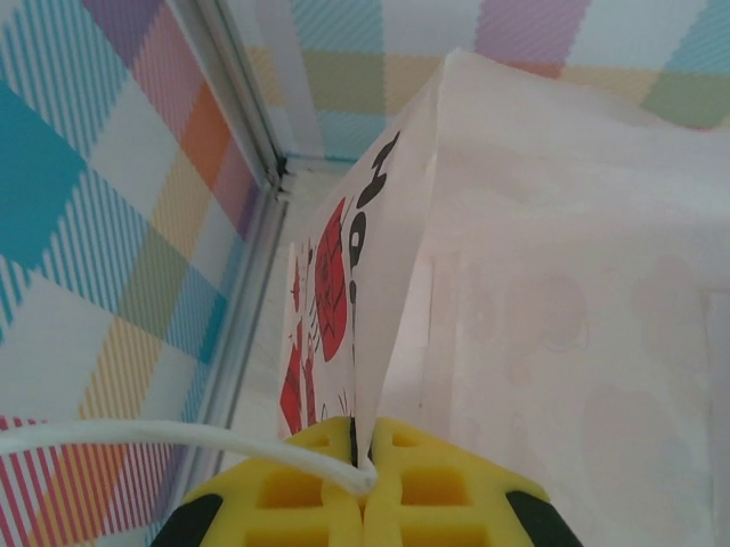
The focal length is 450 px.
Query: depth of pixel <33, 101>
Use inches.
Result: 10.4 in
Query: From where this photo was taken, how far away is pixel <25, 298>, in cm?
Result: 27.4 cm
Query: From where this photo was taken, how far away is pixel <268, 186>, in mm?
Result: 627 mm
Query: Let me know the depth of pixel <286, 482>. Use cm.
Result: 6.9 cm
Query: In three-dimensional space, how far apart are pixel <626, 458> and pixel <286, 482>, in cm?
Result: 31.0 cm
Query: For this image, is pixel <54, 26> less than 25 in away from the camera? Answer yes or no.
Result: yes
